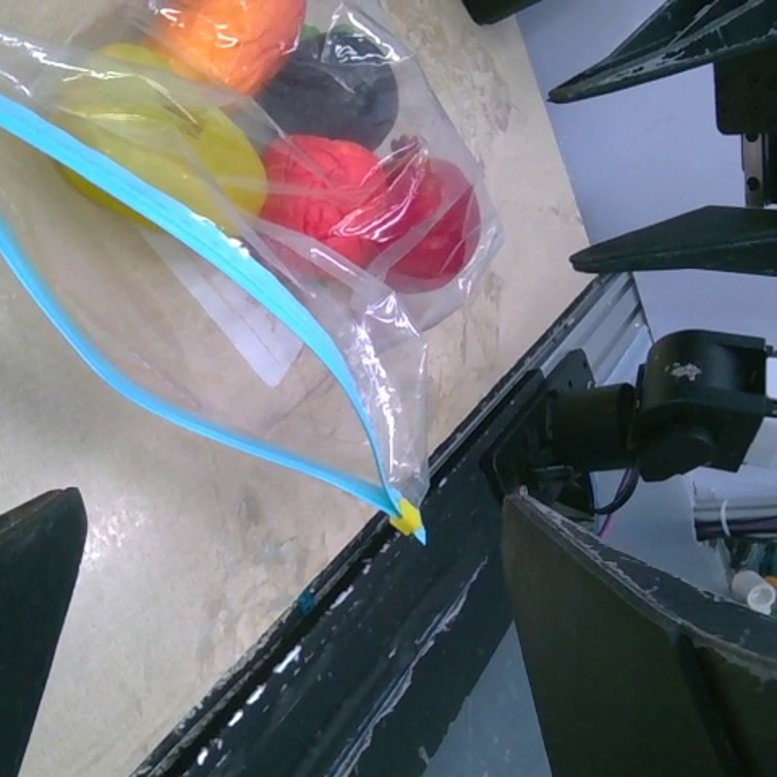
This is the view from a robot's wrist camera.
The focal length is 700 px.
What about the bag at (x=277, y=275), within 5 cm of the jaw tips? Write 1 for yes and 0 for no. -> 0
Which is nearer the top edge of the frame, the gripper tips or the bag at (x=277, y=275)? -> the bag at (x=277, y=275)
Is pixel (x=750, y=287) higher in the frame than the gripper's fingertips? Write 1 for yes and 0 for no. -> 1
